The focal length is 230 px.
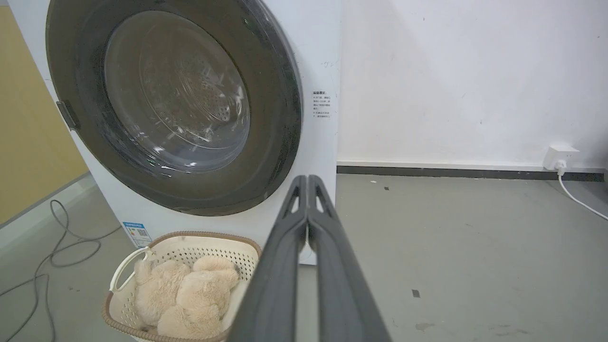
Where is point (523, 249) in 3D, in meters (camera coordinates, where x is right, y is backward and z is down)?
(0.660, -0.667, 0.242)

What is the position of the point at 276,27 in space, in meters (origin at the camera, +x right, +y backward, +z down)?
(-0.038, -0.335, -0.204)

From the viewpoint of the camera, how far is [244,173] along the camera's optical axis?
46.2 cm

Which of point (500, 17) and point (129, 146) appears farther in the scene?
point (500, 17)

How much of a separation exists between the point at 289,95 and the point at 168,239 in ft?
1.601

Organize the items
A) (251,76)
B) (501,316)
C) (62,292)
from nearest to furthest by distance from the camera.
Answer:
(251,76) → (501,316) → (62,292)

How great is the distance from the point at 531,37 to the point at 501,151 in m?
0.418

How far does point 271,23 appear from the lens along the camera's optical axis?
0.326m

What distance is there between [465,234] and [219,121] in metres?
0.804

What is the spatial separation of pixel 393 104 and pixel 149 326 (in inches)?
38.35

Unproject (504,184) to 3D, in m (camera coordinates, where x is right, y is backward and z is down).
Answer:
(0.836, -0.938, 0.065)

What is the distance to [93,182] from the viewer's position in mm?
1115

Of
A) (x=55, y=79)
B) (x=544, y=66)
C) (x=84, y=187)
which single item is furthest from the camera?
(x=84, y=187)

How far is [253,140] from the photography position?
0.428 m

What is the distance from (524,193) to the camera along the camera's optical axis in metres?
0.884

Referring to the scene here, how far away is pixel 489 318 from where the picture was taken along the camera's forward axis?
51.8cm

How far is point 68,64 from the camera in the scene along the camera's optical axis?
0.405 metres

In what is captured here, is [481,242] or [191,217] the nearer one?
[191,217]

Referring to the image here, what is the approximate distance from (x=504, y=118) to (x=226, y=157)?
100.2 cm

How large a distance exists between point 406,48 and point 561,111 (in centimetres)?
63.5

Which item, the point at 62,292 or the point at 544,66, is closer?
the point at 62,292

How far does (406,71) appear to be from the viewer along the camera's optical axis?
2.684ft

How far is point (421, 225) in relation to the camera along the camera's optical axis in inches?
30.84
